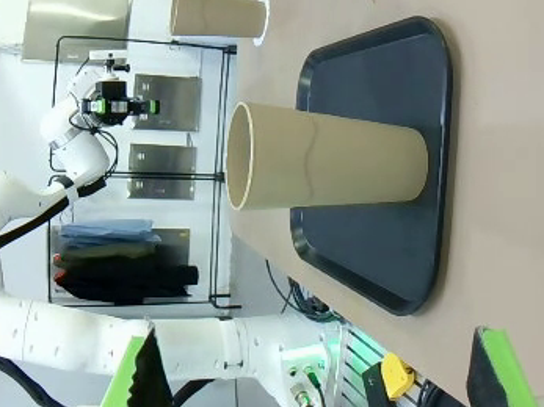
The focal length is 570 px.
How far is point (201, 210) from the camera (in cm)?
418.7
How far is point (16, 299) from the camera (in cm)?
85.9
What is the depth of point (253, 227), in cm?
96.6
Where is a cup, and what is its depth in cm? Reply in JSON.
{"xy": [290, 157], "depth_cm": 42.2}
